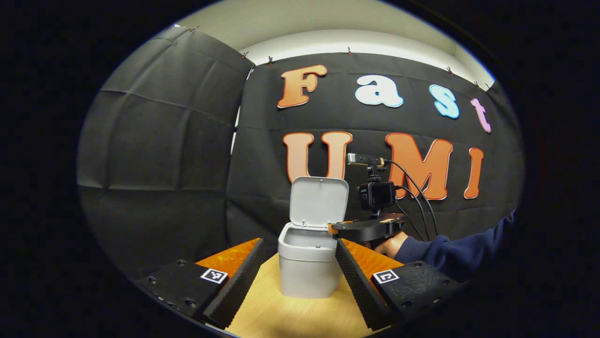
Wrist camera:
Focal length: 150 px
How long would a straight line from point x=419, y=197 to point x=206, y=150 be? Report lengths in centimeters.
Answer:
105.4 centimeters.
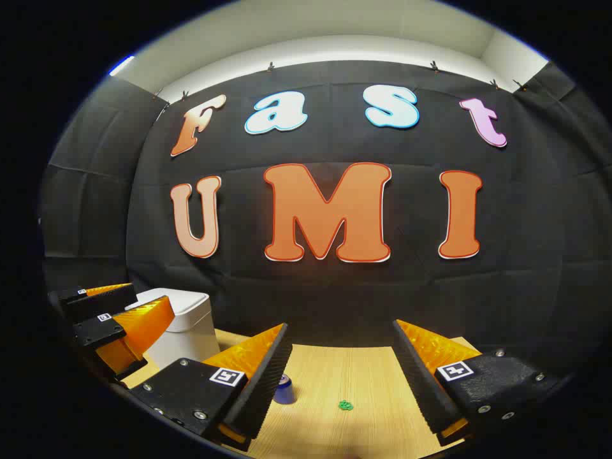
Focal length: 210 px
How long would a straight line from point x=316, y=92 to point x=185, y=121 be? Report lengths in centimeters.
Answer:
62.0 centimeters.
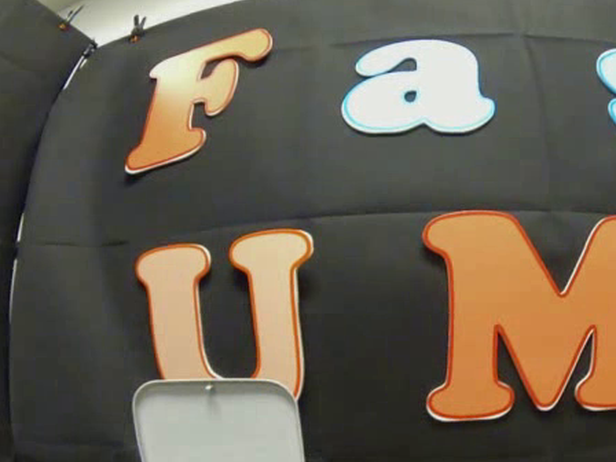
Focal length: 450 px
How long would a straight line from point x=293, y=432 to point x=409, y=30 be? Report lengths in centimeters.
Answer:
82.8 centimeters.
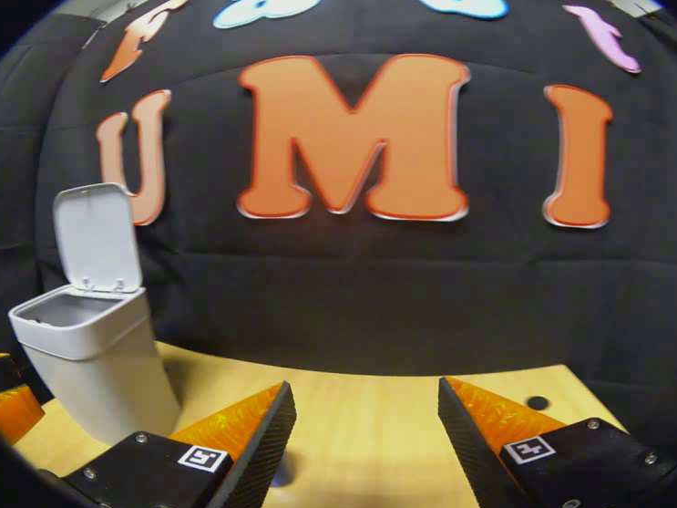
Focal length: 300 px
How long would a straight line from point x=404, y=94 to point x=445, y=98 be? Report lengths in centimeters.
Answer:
7.3 centimeters.
